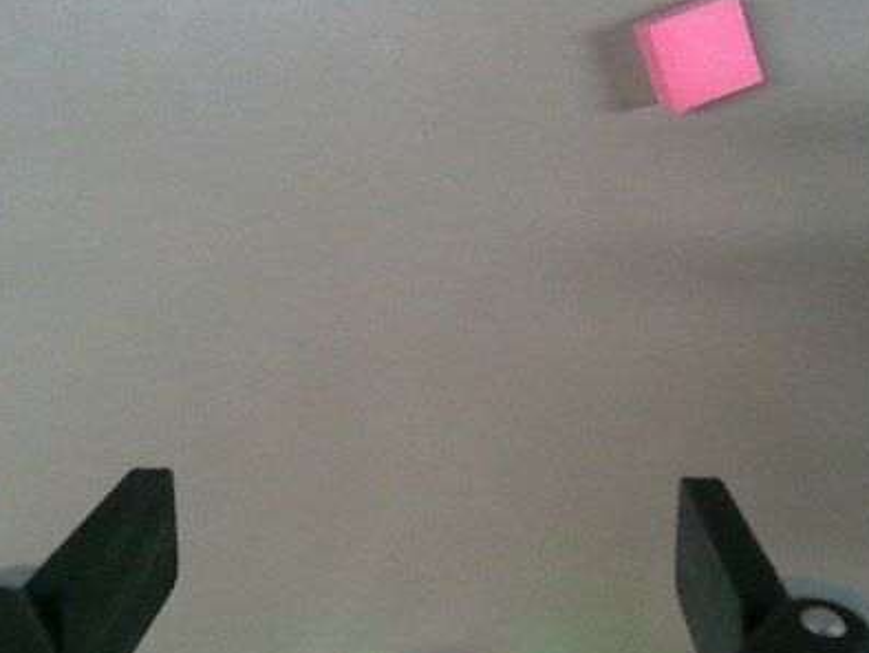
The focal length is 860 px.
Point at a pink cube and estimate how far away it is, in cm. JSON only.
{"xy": [698, 47], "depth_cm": 54.6}
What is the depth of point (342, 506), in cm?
68.7
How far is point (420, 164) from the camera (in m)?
0.626
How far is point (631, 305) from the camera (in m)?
0.645
